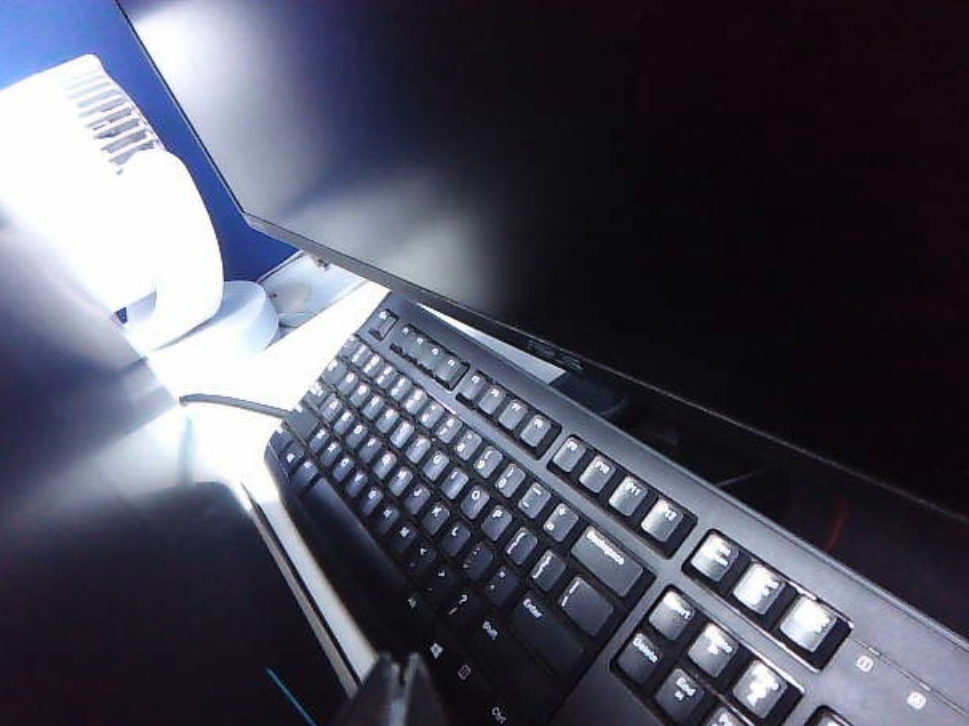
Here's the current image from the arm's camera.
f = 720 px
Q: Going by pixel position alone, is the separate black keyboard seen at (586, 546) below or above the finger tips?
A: above
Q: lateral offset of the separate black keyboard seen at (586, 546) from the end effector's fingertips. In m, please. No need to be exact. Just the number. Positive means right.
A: +0.06
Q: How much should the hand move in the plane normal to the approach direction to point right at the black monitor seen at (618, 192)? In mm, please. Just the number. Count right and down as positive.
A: +45, -26
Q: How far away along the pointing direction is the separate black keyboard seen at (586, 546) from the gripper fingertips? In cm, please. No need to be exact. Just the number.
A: 17
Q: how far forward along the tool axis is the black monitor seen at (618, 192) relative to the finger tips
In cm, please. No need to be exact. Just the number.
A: 12
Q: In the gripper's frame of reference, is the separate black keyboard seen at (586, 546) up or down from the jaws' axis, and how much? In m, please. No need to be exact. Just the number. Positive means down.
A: +0.14
